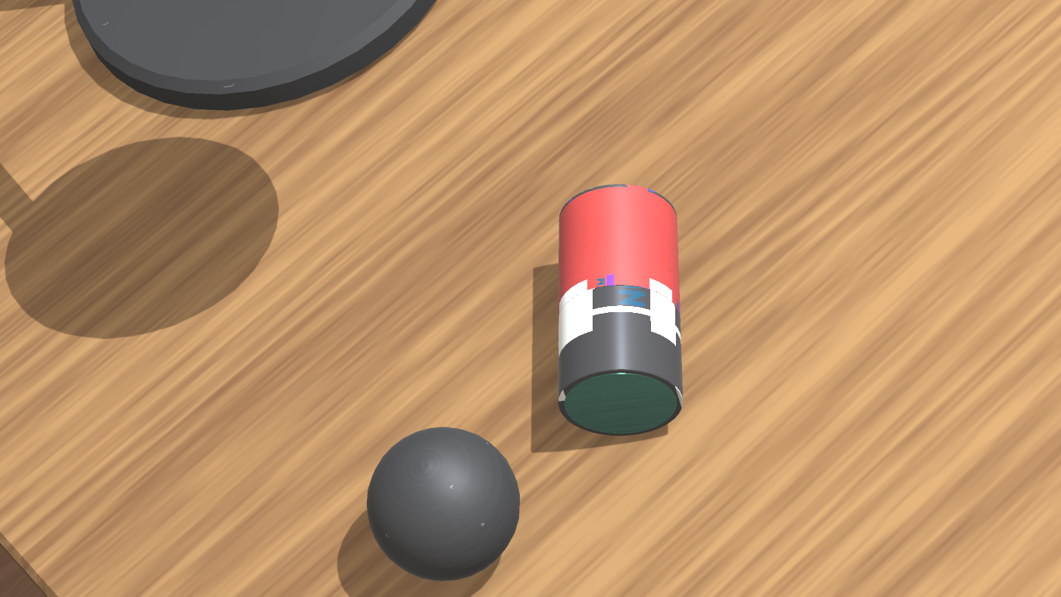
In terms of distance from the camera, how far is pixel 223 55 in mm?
710

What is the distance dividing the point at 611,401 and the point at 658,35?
14.3 centimetres

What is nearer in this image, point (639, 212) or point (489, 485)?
point (489, 485)

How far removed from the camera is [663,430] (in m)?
0.615

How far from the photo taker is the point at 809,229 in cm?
64.2

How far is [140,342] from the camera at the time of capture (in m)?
0.671

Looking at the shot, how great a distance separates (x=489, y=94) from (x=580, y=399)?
0.133 metres

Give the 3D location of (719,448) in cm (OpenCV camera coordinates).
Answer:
(5.0, 4.0, 60.8)

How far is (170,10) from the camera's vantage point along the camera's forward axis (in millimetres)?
726

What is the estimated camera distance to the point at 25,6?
762mm

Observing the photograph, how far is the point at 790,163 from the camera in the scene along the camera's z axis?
0.657 metres

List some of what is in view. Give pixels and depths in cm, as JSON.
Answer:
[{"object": "battery", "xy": [619, 311], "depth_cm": 60.0}]

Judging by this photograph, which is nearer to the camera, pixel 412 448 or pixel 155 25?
pixel 412 448

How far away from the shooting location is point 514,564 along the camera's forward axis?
602 mm

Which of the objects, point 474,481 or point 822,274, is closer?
point 474,481

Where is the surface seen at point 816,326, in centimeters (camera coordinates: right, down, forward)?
(7.8, 0.8, 62.3)

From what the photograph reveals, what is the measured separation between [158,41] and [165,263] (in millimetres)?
79

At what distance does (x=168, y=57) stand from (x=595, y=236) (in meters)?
0.174
